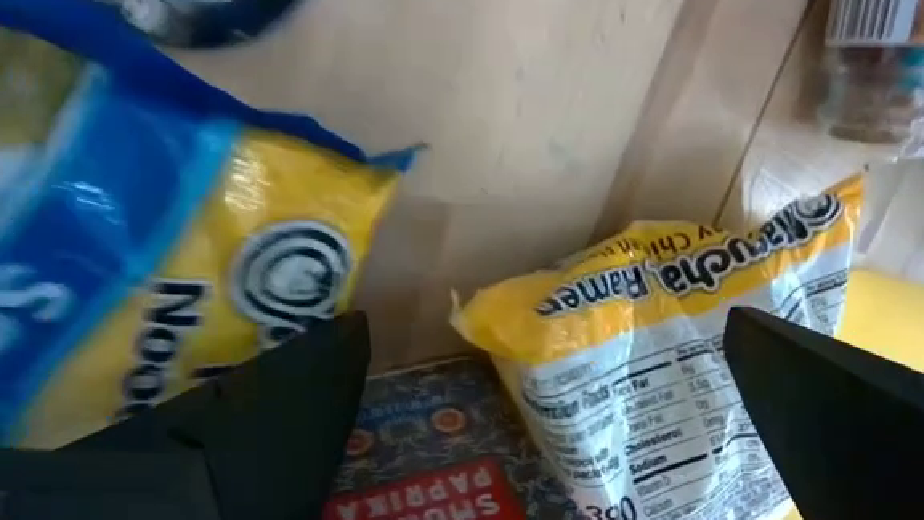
Does the small jar at (918, 13) appear on the right-hand side relative to the gripper? (yes/no) -> Yes
Please give the three-axis offset from the jaws to the blue-and-yellow noodle packet at (190, 204). -> Left 62mm; up 33mm; back 15mm
Tell the distance of the fingers tips to the yellow ramen packet at (597, 329). -> 12mm
How much further along its pointing direction must the tool tip go to reach the level of the small jar at (918, 13)? -> 55mm
